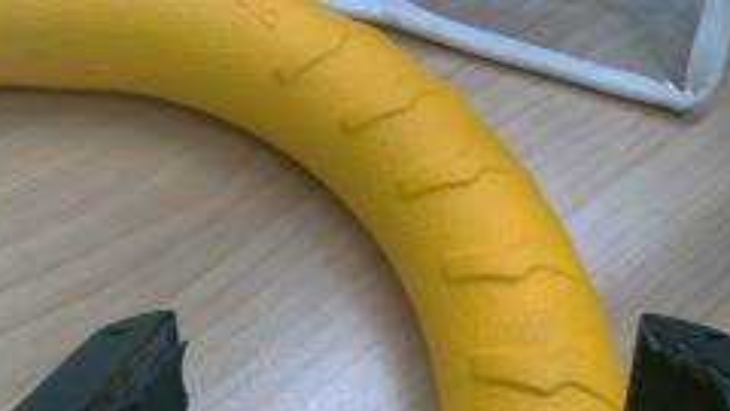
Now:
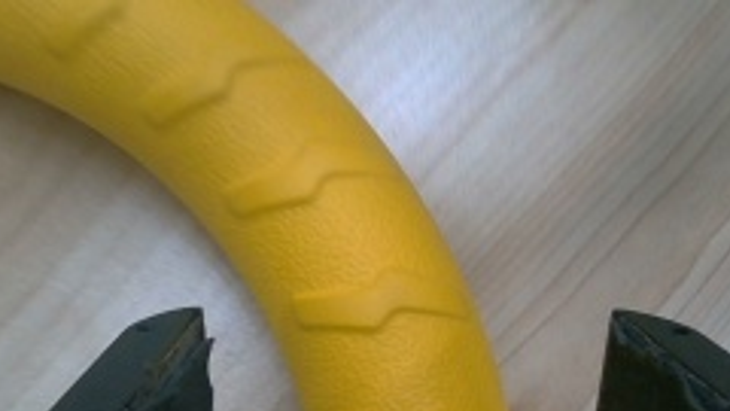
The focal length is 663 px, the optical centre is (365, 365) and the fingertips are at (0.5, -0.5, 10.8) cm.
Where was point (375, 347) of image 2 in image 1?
[516, 294]
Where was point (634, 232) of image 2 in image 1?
[728, 301]
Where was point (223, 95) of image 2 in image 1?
[408, 109]
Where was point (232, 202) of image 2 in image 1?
[402, 186]
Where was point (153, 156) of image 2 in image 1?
[335, 162]
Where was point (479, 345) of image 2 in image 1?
[599, 309]
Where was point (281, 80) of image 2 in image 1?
[450, 105]
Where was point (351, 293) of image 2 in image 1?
[498, 251]
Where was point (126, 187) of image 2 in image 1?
[290, 212]
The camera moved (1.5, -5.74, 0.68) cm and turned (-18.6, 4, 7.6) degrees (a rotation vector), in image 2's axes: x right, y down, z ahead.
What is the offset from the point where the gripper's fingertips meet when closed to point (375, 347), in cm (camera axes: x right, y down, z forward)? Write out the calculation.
In image 1: (516, 294)
Lens distortion: small
Corrected for the turn = (516, 294) rotated by (18.6, -4, -7.6) degrees = (453, 44)
Disparity in y = 44 - 347 = -303 px
Pixels from centre = 44 - 365 = -321 px
Depth = (focal length * move down - pixels from centre * move ahead) / disparity = (663 * (-5.74) - (-321) * 0.68) / (-303) = (-3805.62 - (-218.28)) / (-303) = -3587.34 / (-303) = 11.8 cm
Right of the camera = (x - centre x) * depth / focal length = (375 - 365) * 11.8 / 663 = 0.2 cm
Down from the camera = (y - centre y) * depth / focal length = (347 - 365) * 11.8 / 663 = -0.3 cm
Offset = (right, down, depth) - fingertips = (0.2, -0.3, 11.8) - (0.5, -0.5, 10.8) = (-0.3, 0.2, 1.0) cm
If I closed now, would that point be between the fingertips? maybe
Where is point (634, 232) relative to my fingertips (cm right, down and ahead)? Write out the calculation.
In image 1: (728, 301)
Lens distortion: small
Corrected for the turn = (728, 301) rotated by (18.6, -4, -7.6) degrees = (676, 26)
Disparity in y = 26 - 232 = -206 px
Pixels from centre = 26 - 365 = -339 px
Depth = (focal length * move down - pixels from centre * move ahead) / disparity = (663 * (-5.74) - (-339) * 0.68) / (-206) = (-3805.62 - (-230.52)) / (-206) = -3575.1 / (-206) = 17.4 cm
Right of the camera = (x - centre x) * depth / focal length = (634 - 365) * 17.4 / 663 = 7.1 cm
Down from the camera = (y - centre y) * depth / focal length = (232 - 365) * 17.4 / 663 = -3.5 cm
Offset = (right, down, depth) - fingertips = (7.1, -3.5, 17.4) - (0.5, -0.5, 10.8) = (6.6, -3.0, 6.6) cm
If I closed now, would that point be between the fingertips? no
